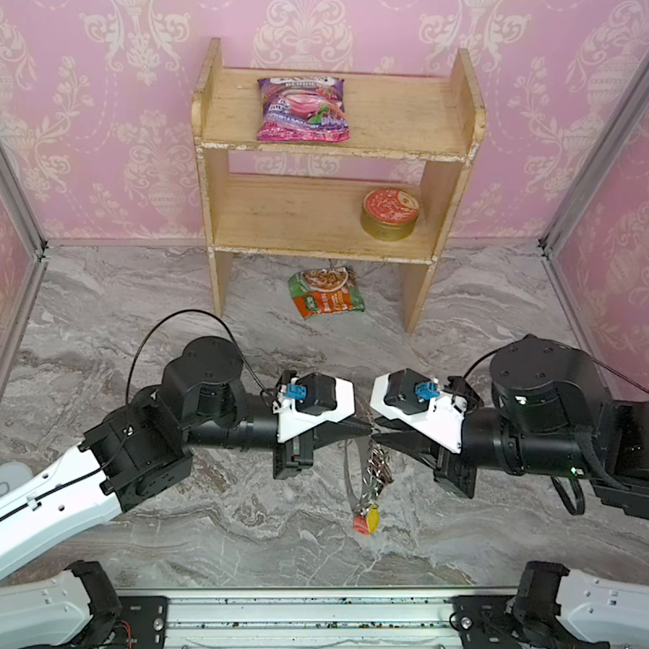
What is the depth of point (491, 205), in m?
1.195
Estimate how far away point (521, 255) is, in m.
1.220
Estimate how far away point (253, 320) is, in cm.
109.6
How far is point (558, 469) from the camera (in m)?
0.443
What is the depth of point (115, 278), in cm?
117.4
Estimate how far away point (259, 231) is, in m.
0.963
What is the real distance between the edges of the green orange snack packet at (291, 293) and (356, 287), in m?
0.137
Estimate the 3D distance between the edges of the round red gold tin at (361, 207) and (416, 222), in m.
0.098
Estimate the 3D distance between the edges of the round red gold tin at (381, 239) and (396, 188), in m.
0.101
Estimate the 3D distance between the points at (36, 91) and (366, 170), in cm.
66.0
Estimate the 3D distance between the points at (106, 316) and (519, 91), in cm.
90.4
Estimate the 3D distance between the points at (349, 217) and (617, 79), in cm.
54.2
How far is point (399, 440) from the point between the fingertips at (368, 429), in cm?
5.3
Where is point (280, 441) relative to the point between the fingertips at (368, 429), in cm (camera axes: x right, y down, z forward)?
-9.6, 0.2, -4.2
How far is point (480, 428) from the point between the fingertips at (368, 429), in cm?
13.1
